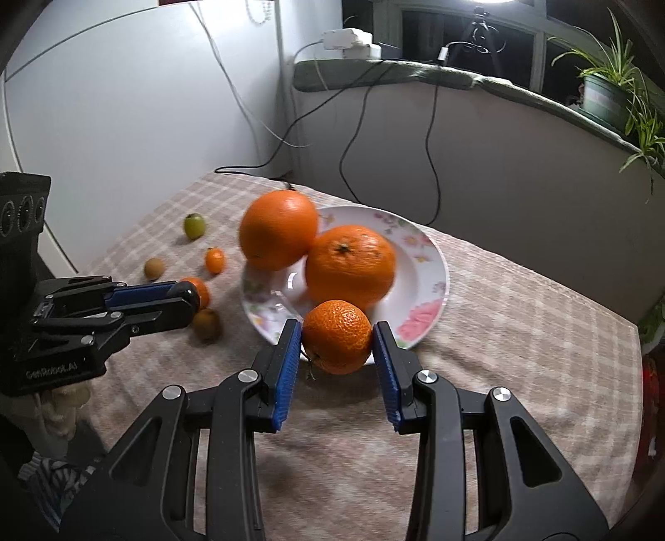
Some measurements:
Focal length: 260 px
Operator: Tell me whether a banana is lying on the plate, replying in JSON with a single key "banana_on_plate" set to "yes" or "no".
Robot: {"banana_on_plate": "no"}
Operator: which one closer to camera, the mandarin at pixel (337, 336) or the spot at (414, 140)? Reply in plain English.
Robot: The mandarin at pixel (337, 336), by the look of it.
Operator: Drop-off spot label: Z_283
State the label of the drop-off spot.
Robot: Z_283
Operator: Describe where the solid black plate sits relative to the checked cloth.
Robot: The plate is actually white with a floral pattern, and it sits on top of the checked cloth.
Operator: Tell me the distance between the camera and the spot at (287, 218). In centimeters, please. Reply in plain English.
Robot: 19.0 centimetres from the camera.
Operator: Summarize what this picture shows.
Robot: A black gripper with blue-padded fingers is at an orange citrus fruit in front of a floral plate with more orange fruit, on a checked cloth scattered with small round items, while another robot gripper reaches in from the left.
Operator: Where along the depth axis is the spot at (418, 172), counting from the camera? In centimeters, please. Reply in plain English.
Robot: I'd say 52.8 centimetres.
